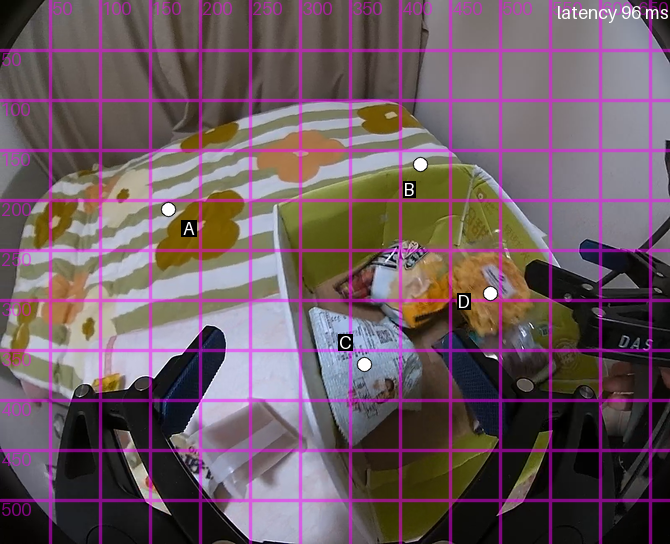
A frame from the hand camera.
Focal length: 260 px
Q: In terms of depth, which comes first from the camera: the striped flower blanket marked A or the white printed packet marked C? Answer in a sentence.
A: Comparing how far the striped flower blanket marked A and the white printed packet marked C are from the camera, the nearer is the white printed packet.
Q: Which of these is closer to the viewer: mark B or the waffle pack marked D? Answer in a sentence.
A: Comparing mark B with the waffle pack marked D, the nearer to the camera is the waffle pack marked D.
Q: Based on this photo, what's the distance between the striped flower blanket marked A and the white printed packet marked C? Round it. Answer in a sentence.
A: distance from the striped flower blanket marked A to the white printed packet marked C is roughly 80 cm
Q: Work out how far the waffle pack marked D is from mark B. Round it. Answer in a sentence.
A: The direct distance between the waffle pack marked D and mark B works out to 64 cm.
